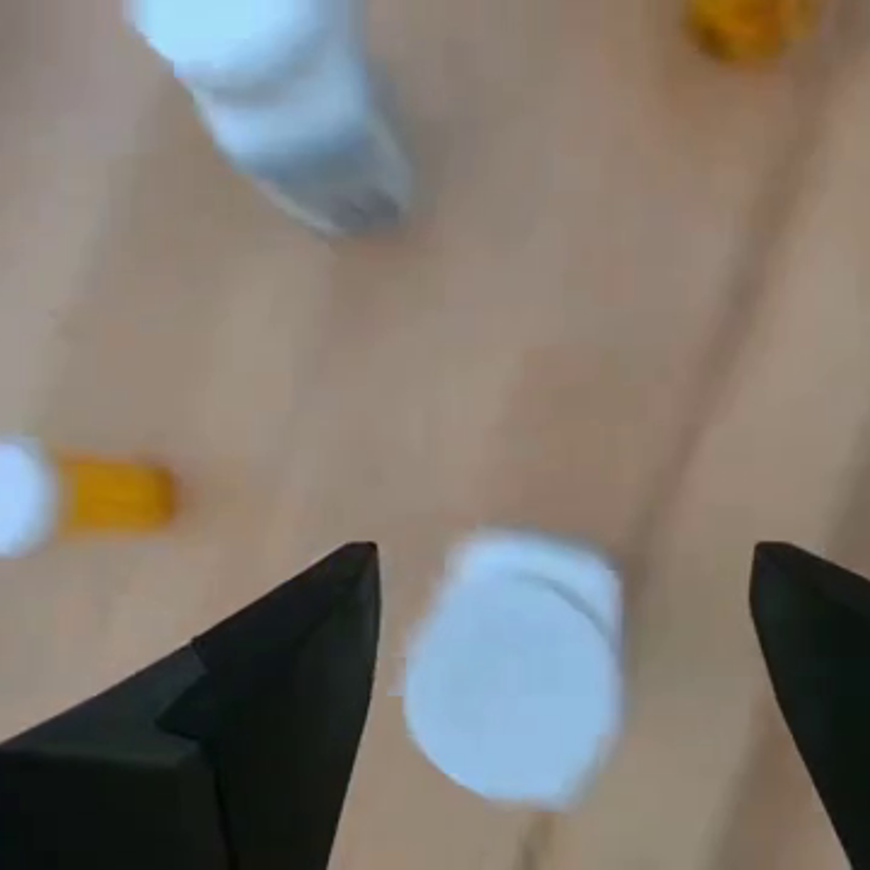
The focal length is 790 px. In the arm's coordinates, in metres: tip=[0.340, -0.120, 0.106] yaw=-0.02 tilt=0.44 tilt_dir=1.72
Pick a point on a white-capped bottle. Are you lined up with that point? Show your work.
White-capped bottle: at (513, 670)
Going straight down, the gripper lands at: (560, 560)
Offset right in the picture ≈ -0.009 m
Offset up in the picture ≈ -0.019 m
Picture right, in the arm's axes = (cos(yaw), sin(yaw)) = (cos(-0.02), sin(-0.02)) = (1.000, -0.020)
Picture up, in the arm's axes = (-sin(yaw), cos(yaw)) = (0.020, 1.000)
Move = offset right · picture right + offset up · picture up = -0.009 · (1.000, -0.020) + (-0.019) · (0.020, 1.000) = (-0.009, -0.019) m
Target = tip + move = (0.340, -0.120) + (-0.009, -0.019) = (0.331, -0.139) m
Length of the move = √((-0.009)² + (-0.019)²) = 0.021 m
Lined up (within 0.02 m)? 0.021 ≥ 0.02, so no
